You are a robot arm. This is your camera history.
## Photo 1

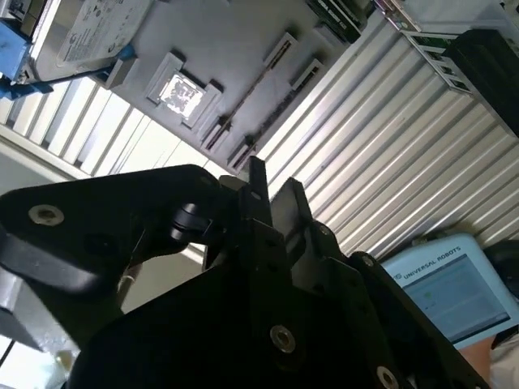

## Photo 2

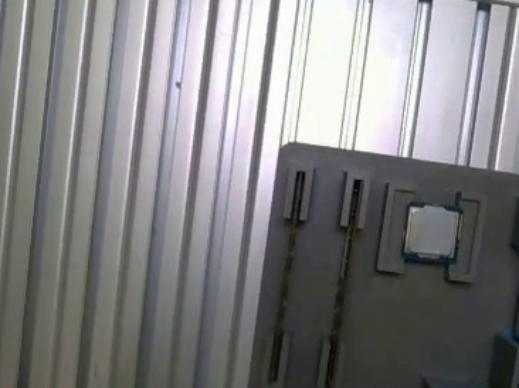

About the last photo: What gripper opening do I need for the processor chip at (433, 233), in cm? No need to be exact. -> 3
